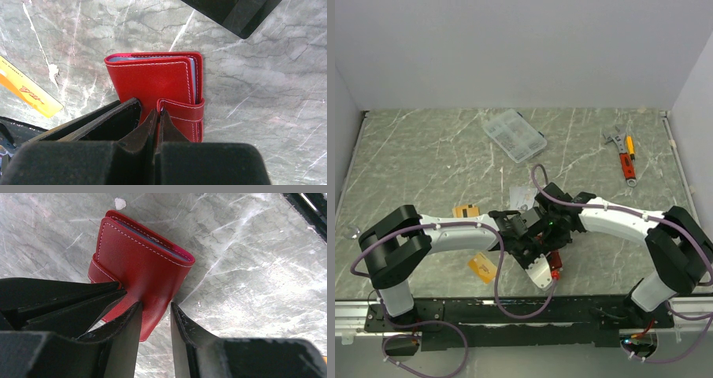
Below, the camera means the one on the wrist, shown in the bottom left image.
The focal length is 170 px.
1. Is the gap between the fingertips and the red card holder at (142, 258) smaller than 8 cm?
Yes.
